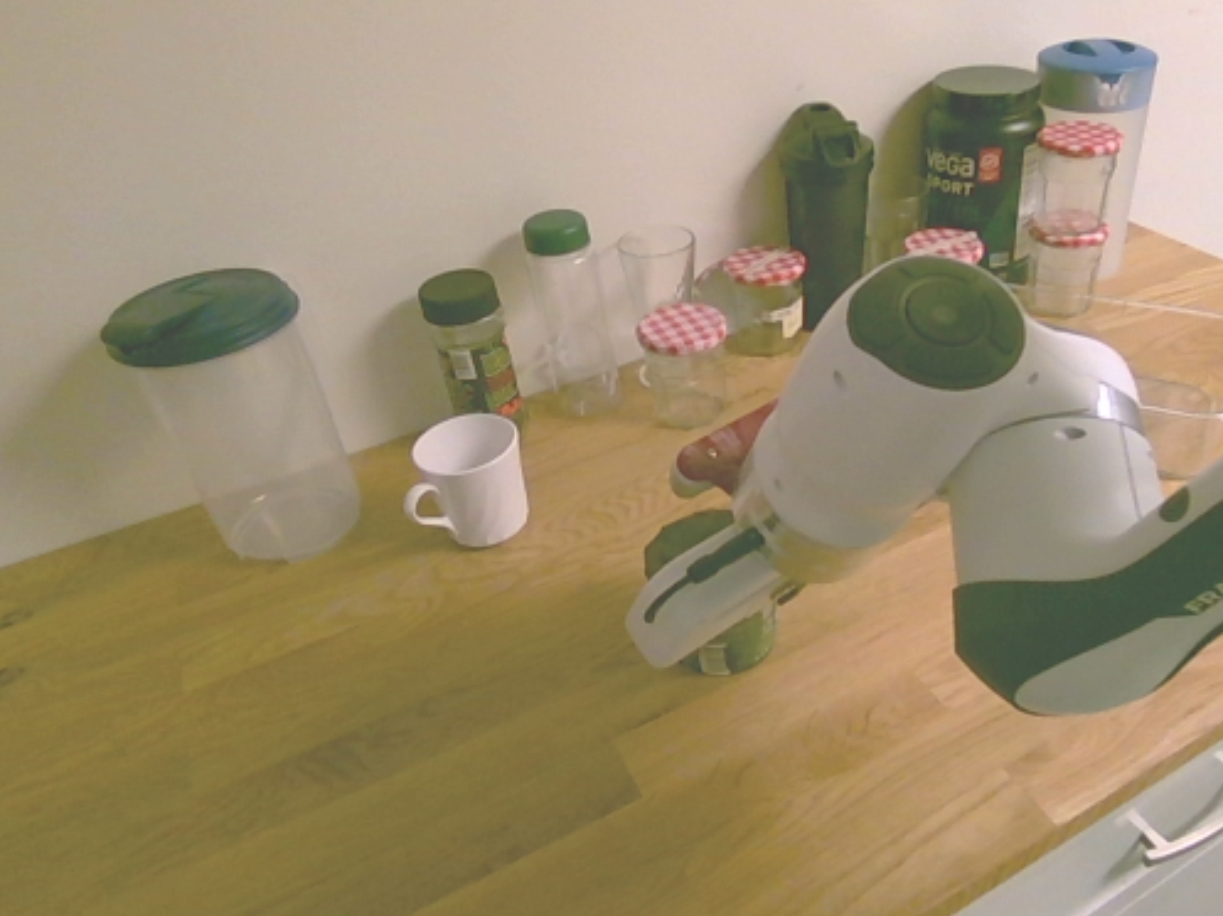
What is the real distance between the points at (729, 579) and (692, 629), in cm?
3.2
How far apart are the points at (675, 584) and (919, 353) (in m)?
0.176
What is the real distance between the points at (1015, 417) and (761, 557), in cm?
15.7
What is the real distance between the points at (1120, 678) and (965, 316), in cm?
15.9
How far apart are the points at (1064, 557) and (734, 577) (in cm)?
17.7
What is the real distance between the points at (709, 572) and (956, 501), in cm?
12.6
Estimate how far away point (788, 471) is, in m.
0.459
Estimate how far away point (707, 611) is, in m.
0.493
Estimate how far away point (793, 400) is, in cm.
43.6
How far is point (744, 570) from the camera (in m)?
0.506
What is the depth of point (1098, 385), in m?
0.433
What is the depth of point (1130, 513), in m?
0.406
